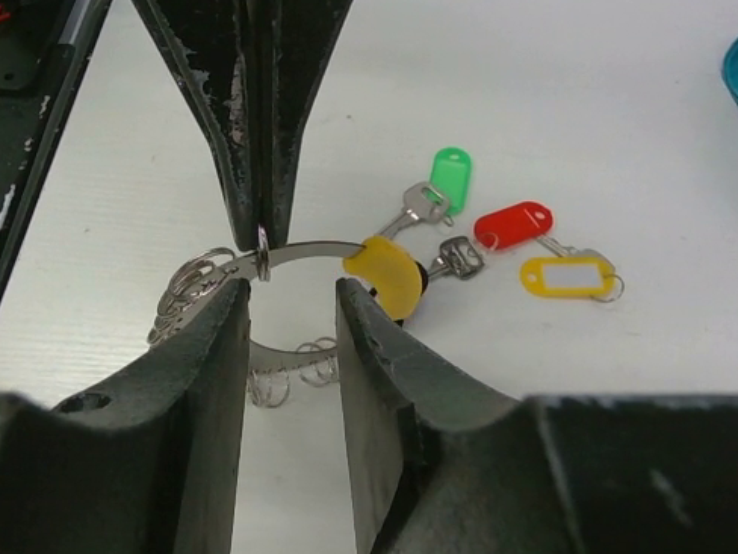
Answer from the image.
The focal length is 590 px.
Considering only horizontal position, should the yellow-tagged key at [570, 274] be moved right or left to be centred in the frame? left
Toward which side of the frame must the green-tagged key at [449, 176] be moved to get to the yellow-tagged key at [570, 274]? Say left or right. right
In this photo, is the red-tagged key at [507, 227] on the right or the left side of the gripper? right
For moving the green-tagged key at [449, 176] to the yellow-tagged key at [570, 274], state the direction in the image: up or down. down
